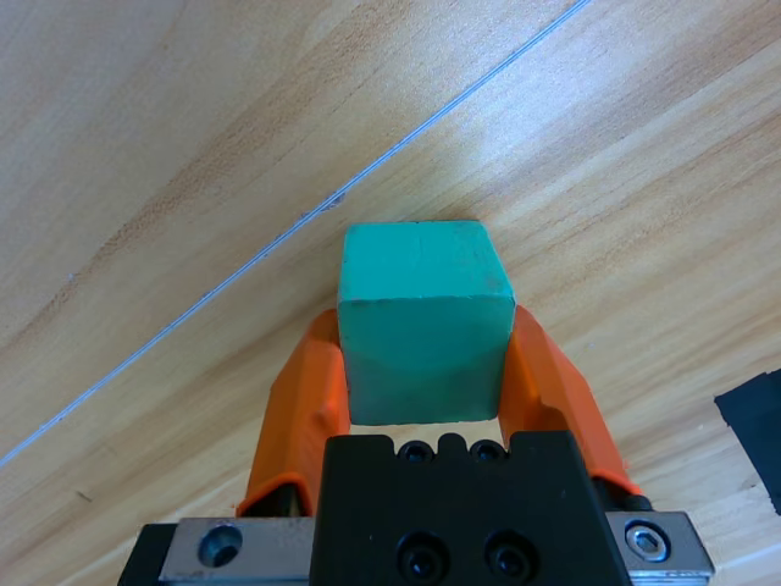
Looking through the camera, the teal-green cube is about four inches away.
